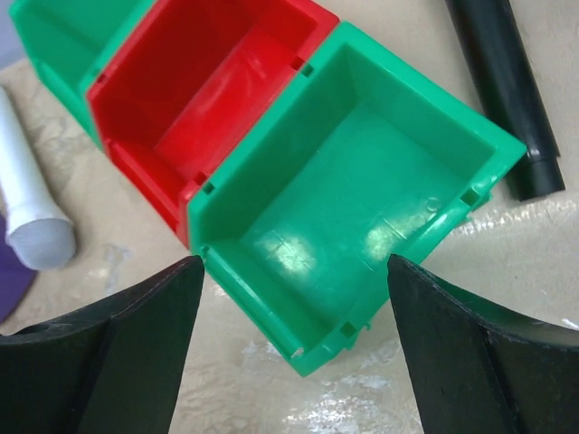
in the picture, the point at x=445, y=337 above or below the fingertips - Below
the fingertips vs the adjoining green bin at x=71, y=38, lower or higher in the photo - Lower
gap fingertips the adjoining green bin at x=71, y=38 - 320 mm
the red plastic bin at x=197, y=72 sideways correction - Left 82 mm
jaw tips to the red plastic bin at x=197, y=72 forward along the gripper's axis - 203 mm
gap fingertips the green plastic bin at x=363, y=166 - 139 mm
